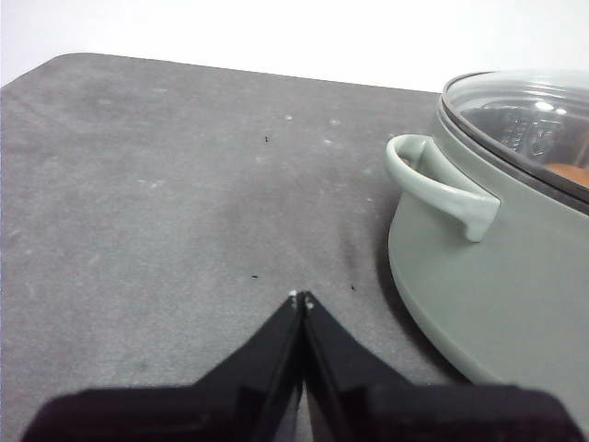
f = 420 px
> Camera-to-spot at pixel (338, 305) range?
Maybe 297 mm.
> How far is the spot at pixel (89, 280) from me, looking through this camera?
Somewhere near 288 mm.
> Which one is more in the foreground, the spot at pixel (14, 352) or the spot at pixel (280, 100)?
The spot at pixel (14, 352) is nearer the lens.
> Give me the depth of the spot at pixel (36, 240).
About 314 mm.
